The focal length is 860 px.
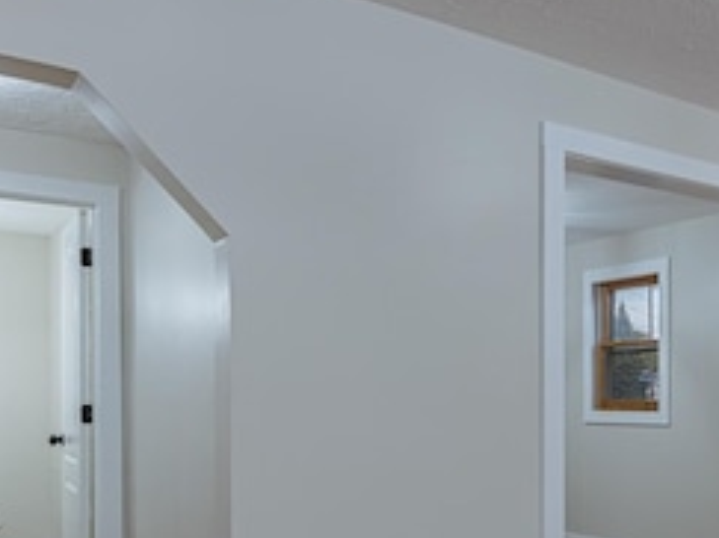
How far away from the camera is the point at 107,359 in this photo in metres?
4.31

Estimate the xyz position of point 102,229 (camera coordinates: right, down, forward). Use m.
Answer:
(-1.13, -0.15, 4.43)

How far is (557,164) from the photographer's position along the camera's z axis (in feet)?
9.96

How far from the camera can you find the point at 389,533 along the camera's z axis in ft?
8.51

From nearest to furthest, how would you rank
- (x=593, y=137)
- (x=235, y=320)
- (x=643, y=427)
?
(x=235, y=320), (x=593, y=137), (x=643, y=427)

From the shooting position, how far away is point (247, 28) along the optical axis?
8.63 feet

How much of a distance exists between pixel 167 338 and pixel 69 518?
1565 millimetres

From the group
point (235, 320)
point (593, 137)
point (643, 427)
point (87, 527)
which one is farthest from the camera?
point (643, 427)

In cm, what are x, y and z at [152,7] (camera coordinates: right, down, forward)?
(-49, -65, 253)

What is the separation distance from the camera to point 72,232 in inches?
191

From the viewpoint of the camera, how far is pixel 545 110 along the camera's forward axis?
10.1 feet

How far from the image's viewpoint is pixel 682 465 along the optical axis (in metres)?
5.31

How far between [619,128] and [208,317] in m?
1.66

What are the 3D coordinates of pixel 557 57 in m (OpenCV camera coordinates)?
(0.71, -0.73, 3.08)

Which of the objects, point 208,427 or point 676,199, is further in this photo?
point 676,199

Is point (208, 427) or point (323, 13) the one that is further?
point (208, 427)

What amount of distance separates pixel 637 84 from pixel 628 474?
345cm

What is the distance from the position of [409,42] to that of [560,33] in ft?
1.62

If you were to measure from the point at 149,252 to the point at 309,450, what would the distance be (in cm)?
180

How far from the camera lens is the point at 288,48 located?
2676 mm

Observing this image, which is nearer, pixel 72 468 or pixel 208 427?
pixel 208 427

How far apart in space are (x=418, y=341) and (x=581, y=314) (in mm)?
4111

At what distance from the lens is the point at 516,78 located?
9.92ft
